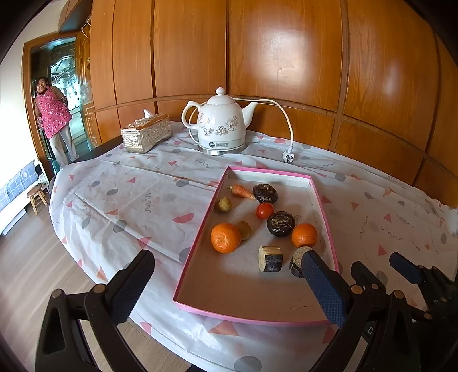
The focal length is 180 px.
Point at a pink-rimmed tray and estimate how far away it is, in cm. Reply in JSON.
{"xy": [226, 287], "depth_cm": 19.6}
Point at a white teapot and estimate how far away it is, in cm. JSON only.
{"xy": [223, 123], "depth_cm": 44.6}
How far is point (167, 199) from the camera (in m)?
0.34
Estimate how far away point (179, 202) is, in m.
0.33
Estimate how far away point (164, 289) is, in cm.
19.2
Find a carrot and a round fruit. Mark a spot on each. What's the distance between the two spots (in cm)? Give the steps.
Carrot: at (237, 190), depth ≈ 32.7 cm
Round fruit: at (225, 235), depth ≈ 21.9 cm
Offset in the image plane ≈ 6.6 cm
Depth offset = 32.7 − 21.9 = 10.8 cm
Total distance = √(offset in the image plane² + depth offset²) = √(6.6² + 10.8²) = 12.7 cm
